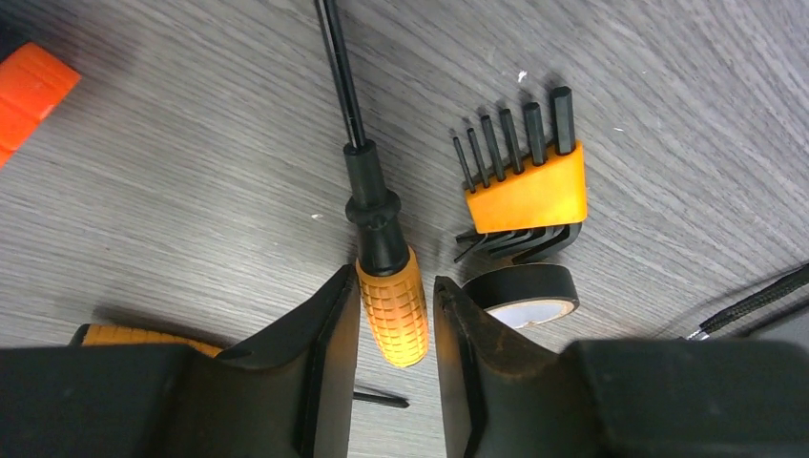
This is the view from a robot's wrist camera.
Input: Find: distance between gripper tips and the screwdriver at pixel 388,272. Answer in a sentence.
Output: The Euclidean distance from the gripper fingertips to the screwdriver at pixel 388,272 is 1 inch.
